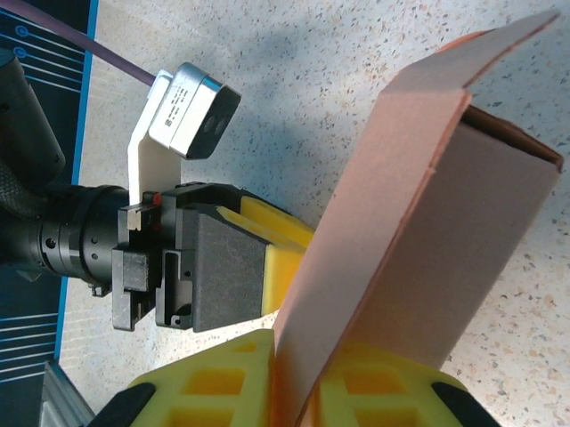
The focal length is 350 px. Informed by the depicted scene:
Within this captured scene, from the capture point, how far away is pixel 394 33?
8.00 inches

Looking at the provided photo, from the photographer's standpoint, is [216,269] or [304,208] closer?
[216,269]

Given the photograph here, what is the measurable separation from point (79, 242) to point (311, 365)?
0.164 meters

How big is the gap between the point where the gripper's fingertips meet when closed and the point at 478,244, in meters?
0.057

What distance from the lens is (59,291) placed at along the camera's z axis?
2.194 feet

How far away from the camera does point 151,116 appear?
167 millimetres

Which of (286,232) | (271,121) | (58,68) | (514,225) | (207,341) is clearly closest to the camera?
(514,225)

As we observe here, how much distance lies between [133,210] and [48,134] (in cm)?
7.3

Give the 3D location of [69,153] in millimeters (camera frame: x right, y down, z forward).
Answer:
(-416, -123, 664)

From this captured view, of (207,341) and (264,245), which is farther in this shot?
(207,341)

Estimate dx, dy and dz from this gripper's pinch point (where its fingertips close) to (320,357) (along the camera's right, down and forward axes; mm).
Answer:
(5, -7, -25)

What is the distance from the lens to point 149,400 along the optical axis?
5.9cm

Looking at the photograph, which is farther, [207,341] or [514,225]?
[207,341]

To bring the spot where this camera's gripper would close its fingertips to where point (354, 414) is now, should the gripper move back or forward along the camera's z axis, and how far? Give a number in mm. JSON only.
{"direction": "back", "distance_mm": 38}

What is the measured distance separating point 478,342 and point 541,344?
0.080 ft

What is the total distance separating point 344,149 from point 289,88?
74 mm

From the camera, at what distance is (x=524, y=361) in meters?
0.149

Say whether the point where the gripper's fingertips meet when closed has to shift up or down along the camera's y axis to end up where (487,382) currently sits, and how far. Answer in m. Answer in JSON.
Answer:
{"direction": "down", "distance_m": 0.041}

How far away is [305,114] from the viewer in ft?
0.812

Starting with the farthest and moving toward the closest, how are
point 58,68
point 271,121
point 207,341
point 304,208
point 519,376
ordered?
point 58,68 → point 207,341 → point 271,121 → point 304,208 → point 519,376

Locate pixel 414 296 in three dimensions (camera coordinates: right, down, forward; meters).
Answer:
(0.036, 0.023, 0.099)

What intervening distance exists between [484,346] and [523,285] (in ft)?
0.110

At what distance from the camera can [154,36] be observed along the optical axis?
433mm

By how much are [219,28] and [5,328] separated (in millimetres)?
643

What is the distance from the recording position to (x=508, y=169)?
8.6cm

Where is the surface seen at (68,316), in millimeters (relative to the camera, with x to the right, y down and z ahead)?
(-373, 170, 590)

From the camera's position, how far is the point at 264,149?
0.899 ft
